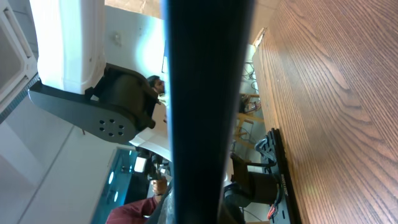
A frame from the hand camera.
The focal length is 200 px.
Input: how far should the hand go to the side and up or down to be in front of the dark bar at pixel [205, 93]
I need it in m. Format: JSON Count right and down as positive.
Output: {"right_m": 0.002, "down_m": -0.056}
